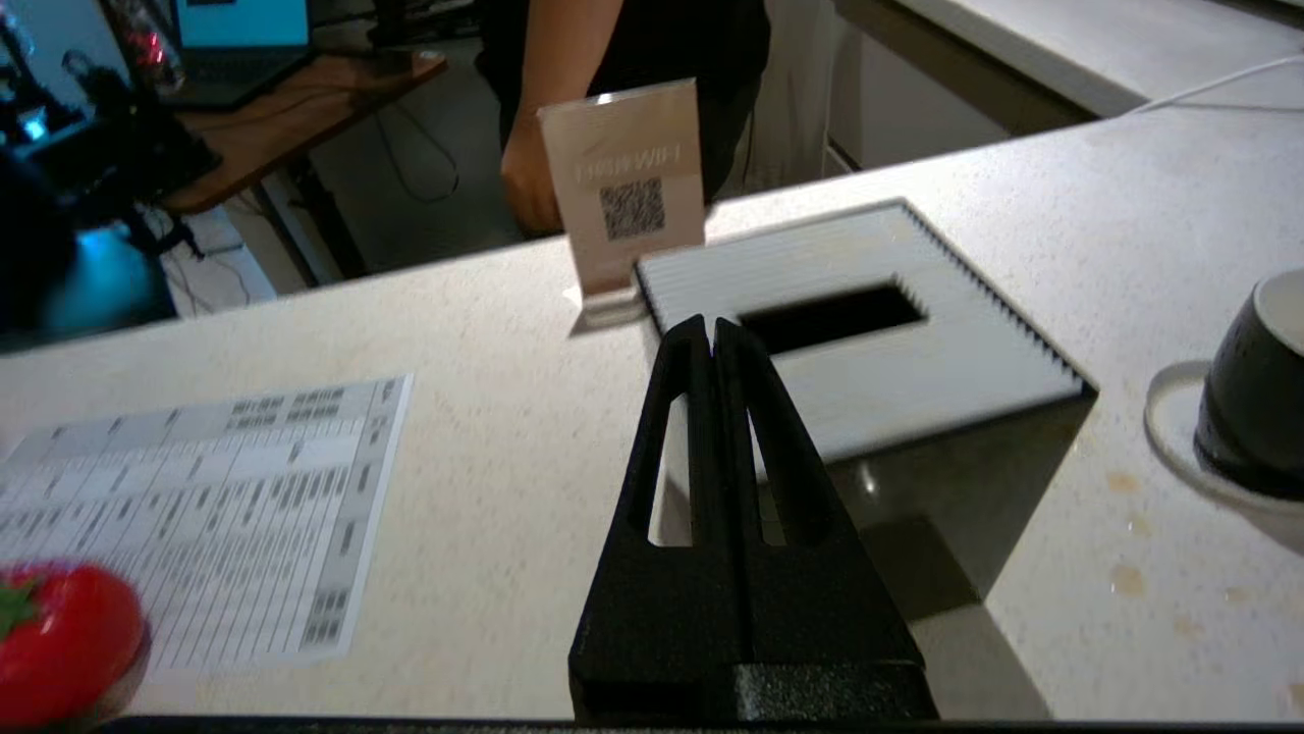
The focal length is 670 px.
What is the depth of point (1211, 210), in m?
0.51
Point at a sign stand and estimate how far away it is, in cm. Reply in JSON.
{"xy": [623, 184], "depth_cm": 46.0}
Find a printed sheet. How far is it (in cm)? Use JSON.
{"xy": [194, 510], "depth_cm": 41.2}
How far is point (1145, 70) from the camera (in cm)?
68.2
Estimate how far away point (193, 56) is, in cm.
125.9
